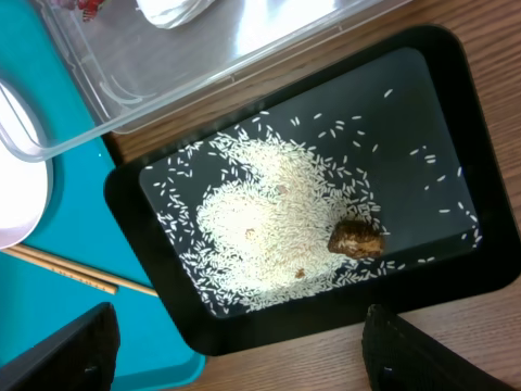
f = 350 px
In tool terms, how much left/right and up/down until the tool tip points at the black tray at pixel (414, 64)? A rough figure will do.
Right: 120 millimetres / up: 52 millimetres.
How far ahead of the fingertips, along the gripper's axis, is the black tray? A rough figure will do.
About 188 millimetres.
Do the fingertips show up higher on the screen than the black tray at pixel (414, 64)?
No.
